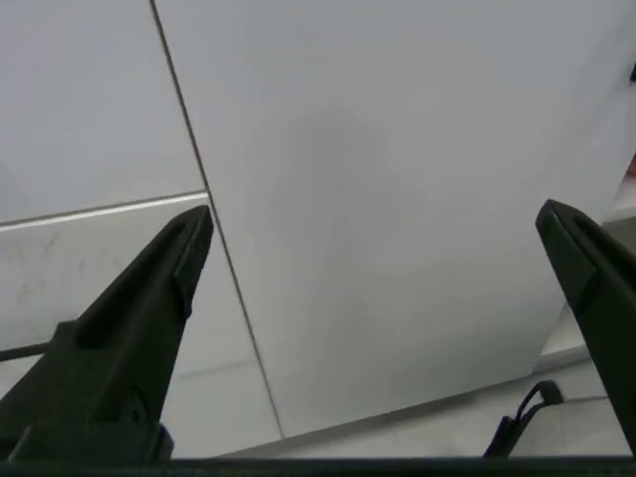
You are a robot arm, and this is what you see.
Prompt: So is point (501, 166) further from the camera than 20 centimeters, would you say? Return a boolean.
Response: True

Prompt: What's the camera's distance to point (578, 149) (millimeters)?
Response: About 345 millimeters.

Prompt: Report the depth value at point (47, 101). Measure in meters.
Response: 0.252 meters from the camera.

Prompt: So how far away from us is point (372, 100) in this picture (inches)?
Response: The camera is 11.1 inches from point (372, 100).

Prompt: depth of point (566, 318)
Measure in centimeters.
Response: Maybe 66.3 centimeters.

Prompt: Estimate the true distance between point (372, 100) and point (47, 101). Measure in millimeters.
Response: The distance is about 190 millimeters.

